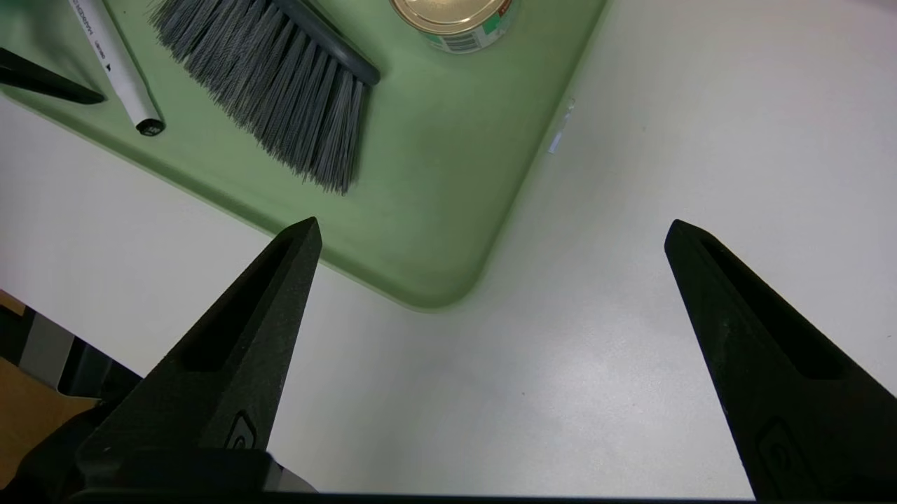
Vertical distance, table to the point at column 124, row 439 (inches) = 8.2
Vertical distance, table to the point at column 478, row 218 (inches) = 0.0
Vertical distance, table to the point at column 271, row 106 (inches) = 1.9
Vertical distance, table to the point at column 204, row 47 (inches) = 1.6
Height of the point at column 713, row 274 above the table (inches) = 6.2
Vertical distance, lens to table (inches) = 10.1
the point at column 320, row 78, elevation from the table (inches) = 1.6
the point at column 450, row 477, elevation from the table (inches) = 0.0
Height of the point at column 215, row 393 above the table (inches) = 7.8
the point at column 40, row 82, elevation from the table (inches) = 1.4
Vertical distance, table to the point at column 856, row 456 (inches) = 7.5
